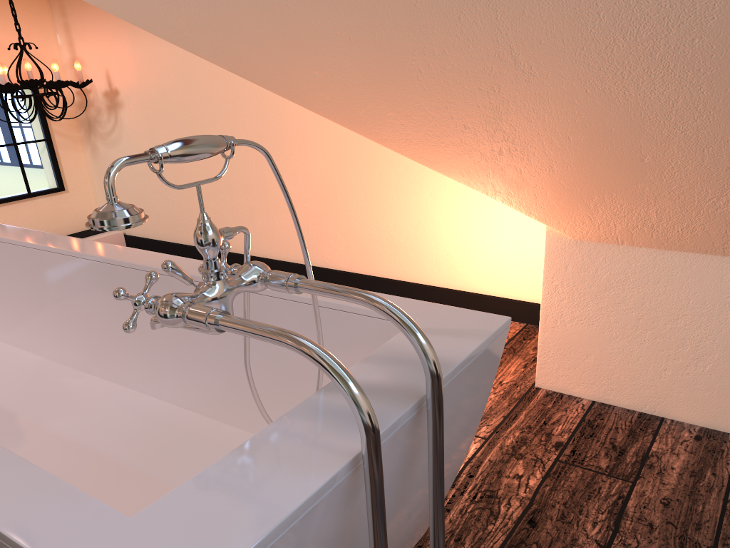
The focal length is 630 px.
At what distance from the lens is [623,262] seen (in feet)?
6.16

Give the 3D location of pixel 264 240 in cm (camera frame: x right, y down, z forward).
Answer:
(-55, -32, 347)

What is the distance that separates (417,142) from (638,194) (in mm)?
618

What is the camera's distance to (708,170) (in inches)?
58.2

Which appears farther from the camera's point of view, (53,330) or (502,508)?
(53,330)

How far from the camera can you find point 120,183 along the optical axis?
158 inches

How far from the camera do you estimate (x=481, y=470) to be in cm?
180

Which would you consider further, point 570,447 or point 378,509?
point 570,447

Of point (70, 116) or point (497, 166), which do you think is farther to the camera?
point (70, 116)

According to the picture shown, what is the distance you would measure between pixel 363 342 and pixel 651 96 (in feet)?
2.70

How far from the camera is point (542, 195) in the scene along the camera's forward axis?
1812mm

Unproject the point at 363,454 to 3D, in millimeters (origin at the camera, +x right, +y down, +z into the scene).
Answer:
(-2, 183, 746)

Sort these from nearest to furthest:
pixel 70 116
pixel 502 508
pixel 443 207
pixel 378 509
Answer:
pixel 378 509, pixel 502 508, pixel 443 207, pixel 70 116

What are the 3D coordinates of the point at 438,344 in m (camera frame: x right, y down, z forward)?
(0.12, 0.07, 1.05)

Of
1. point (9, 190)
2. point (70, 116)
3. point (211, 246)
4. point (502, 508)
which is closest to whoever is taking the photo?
point (211, 246)

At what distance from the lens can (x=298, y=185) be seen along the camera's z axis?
3.19 m

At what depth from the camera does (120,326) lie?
1704mm

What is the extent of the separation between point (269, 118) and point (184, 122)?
62cm

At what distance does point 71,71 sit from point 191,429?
321cm

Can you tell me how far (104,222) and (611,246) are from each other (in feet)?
5.08

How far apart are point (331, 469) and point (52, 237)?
1.47 m

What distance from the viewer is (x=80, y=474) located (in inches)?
54.5

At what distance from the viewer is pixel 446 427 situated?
41.7 inches
